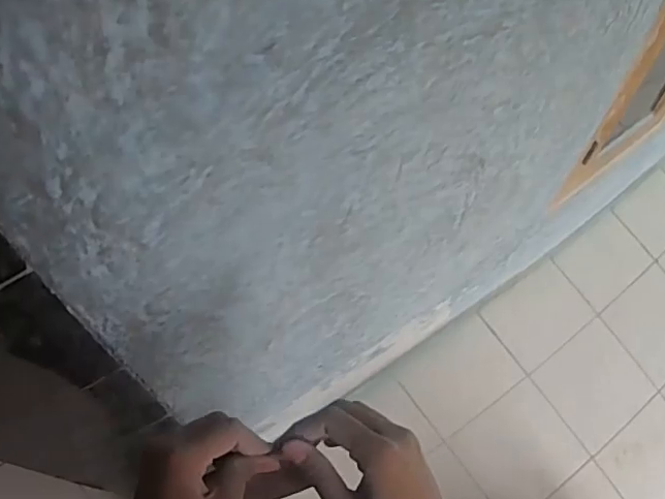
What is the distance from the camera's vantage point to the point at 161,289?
21.75 inches

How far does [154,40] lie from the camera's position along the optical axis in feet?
1.06

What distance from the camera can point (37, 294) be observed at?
434mm

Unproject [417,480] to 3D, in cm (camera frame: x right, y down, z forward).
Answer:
(5.9, 15.8, 41.3)

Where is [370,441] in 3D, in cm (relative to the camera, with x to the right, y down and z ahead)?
(2.6, 13.0, 41.7)

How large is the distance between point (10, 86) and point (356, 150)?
0.35 meters

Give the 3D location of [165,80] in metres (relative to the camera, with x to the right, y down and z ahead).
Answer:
(-0.097, -0.098, 0.353)

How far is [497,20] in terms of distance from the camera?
0.54 meters

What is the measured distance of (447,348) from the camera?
1727 millimetres

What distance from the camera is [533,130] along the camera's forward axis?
839 mm

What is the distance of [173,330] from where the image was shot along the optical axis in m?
0.64

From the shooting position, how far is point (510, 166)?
0.90 metres

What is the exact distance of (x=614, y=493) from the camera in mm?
1557
